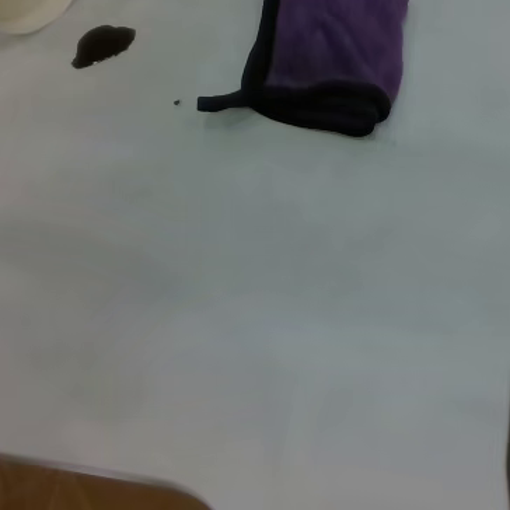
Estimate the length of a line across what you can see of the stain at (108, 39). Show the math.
Physical size ~ 4.3 cm
Edges: (76, 53), (133, 30)
Size in pixels = sqrt((133 - 76)**2 + (53 - 30)**2) = 61 px
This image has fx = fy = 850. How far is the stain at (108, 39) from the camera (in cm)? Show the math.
Distance = focal length * physical size / size in pixels = 850 * 4.3 / 61 = 59.9 cm
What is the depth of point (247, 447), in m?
0.465
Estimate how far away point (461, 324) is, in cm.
49.8
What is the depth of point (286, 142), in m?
0.565
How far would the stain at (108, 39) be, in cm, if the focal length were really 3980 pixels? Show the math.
Distance = focal length * physical size / size in pixels = 3980 * 4.3 / 61 = 280.6 cm
